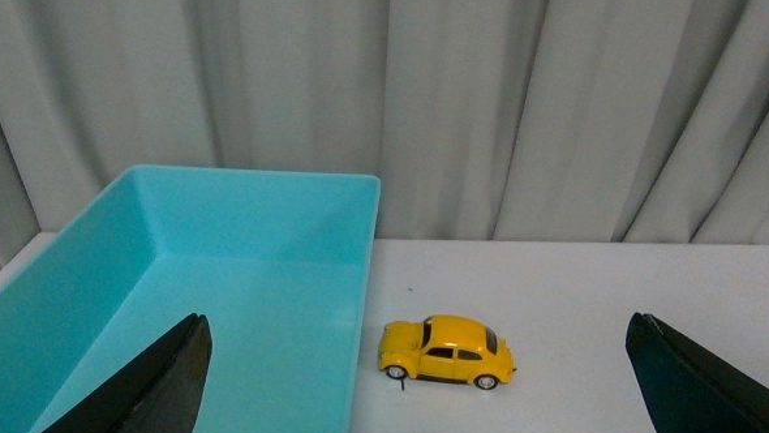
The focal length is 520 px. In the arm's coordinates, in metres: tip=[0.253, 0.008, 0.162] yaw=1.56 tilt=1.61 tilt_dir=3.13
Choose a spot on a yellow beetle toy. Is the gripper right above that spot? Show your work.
Yellow beetle toy: pixel (447, 354)
Going straight down, the gripper lands: below the picture
Gap right in the picture ≈ 0.060 m
Gap up in the picture ≈ 0.219 m
Picture right, in the arm's axes = (cos(yaw), sin(yaw)) = (cos(1.56), sin(1.56)) = (0.011, 1.000)
Picture up, in the arm's axes = (-sin(yaw), cos(yaw)) = (-1.000, 0.011)
Move = gap right × picture right + gap up × picture up = 0.060 × (0.011, 1.000) + 0.219 × (-1.000, 0.011) = (-0.218, 0.062) m
Target = tip + move = (0.253, 0.008) + (-0.218, 0.062) = (0.035, 0.070) m
Distance to move = √((-0.218)² + 0.062²) = 0.227 m
Lined up (within 0.02 m)? 0.227 ≥ 0.02, so no
